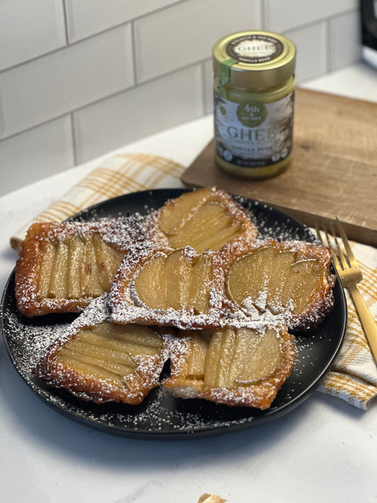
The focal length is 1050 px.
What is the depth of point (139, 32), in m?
1.015
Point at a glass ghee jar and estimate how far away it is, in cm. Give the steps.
Location: (254, 103)
Endpoints: (252, 177), (254, 31)
Size in pixels = √((254 − 252)² + (177 − 31)²) = 146 px
Actual size ≈ 12.8 cm
Distance from the camera = focal length × actual size ÷ size in pixels = 1050 × 12.8 ÷ 146 = 92.1 cm
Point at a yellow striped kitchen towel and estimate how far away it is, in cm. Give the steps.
Location: (109, 186)
Endpoints: (10, 237), (172, 160)
Size in pixels = √((172 − 10)² + (237 − 160)²) = 179 px
Actual size ≈ 17.0 cm
Distance from the camera = focal length × actual size ÷ size in pixels = 1050 × 17.0 ÷ 179 = 99.7 cm
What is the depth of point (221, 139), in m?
0.958
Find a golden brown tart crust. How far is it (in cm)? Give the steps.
Location: (104, 358)
Endpoints: (40, 359), (166, 358)
Size in pixels = √((166 − 40)² + (359 − 358)²) = 126 px
Actual size ≈ 9.1 cm
Distance from the camera = focal length × actual size ÷ size in pixels = 1050 × 9.1 ÷ 126 = 75.8 cm
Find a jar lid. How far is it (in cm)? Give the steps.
Location: (254, 59)
Endpoints: (213, 60), (295, 57)
Size in pixels = √((295 − 213)² + (60 − 57)²) = 82 px
Actual size ≈ 7.1 cm
Distance from the camera = focal length × actual size ÷ size in pixels = 1050 × 7.1 ÷ 82 = 90.9 cm
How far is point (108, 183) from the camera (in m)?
0.994
